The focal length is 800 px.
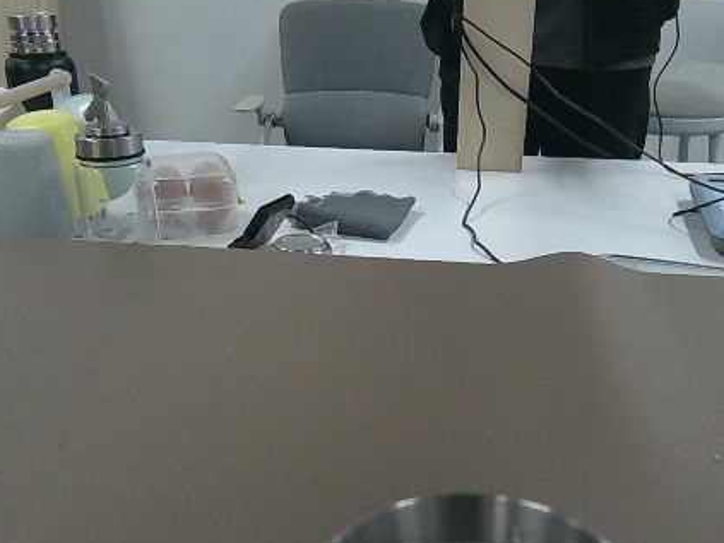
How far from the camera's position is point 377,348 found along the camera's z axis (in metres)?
0.443

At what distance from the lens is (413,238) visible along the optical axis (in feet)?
2.900

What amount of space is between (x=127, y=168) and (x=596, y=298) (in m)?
0.370

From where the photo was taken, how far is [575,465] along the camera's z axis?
34.3cm

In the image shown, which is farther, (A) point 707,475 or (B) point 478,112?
(B) point 478,112

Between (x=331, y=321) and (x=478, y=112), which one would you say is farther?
(x=478, y=112)

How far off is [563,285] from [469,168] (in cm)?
63.8

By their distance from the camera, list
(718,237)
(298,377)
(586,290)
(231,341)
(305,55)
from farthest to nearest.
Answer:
(305,55) → (718,237) → (586,290) → (231,341) → (298,377)

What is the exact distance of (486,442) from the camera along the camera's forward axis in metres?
0.360

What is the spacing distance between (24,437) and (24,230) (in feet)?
1.057

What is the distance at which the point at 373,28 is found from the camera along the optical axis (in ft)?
7.139

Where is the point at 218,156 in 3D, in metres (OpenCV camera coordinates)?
(-0.165, -0.132, 0.935)

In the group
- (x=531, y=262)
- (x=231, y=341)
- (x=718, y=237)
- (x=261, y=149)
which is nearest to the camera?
(x=231, y=341)

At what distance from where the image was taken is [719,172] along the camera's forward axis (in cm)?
111.4

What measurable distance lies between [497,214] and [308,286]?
0.490 m

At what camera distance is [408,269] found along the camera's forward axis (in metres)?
0.545

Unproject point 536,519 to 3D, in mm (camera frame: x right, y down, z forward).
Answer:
(55, 78, 245)

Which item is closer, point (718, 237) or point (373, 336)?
point (373, 336)

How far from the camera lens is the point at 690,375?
41.2 cm

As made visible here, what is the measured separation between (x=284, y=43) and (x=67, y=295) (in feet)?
5.970

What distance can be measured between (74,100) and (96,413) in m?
0.466

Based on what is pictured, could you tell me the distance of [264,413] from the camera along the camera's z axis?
0.383m

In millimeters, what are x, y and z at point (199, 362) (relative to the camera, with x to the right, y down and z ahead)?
(-87, 49, 431)
